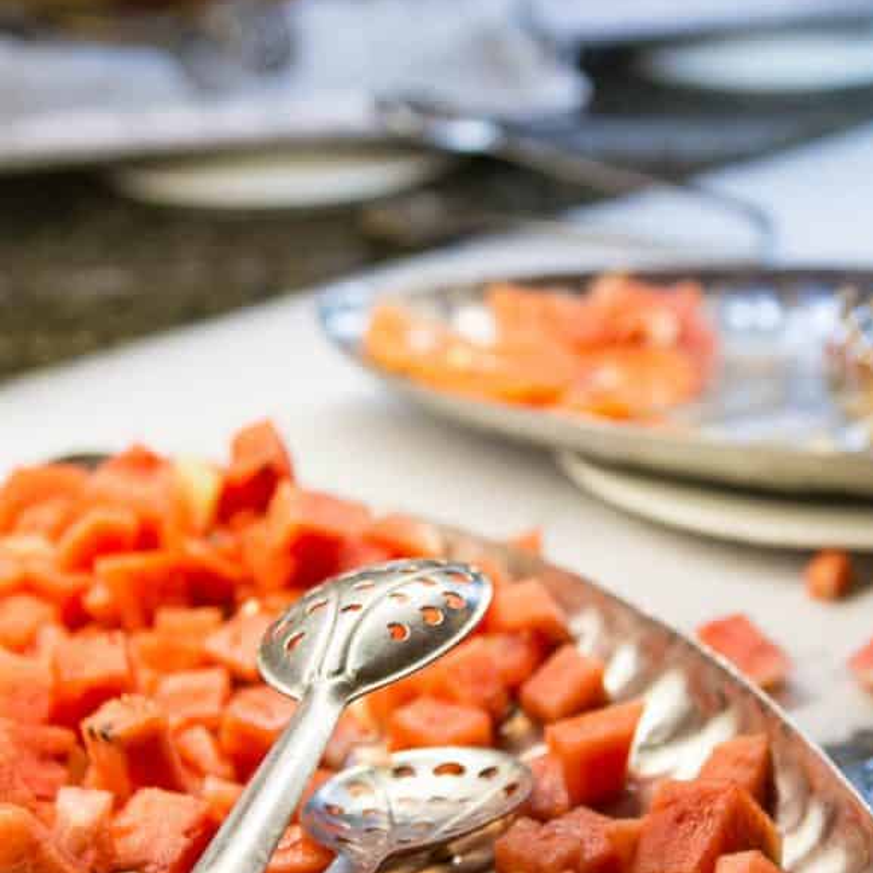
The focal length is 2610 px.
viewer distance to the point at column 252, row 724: 83.6 cm
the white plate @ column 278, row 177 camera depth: 172.4 cm
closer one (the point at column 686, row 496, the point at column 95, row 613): The point at column 95, row 613
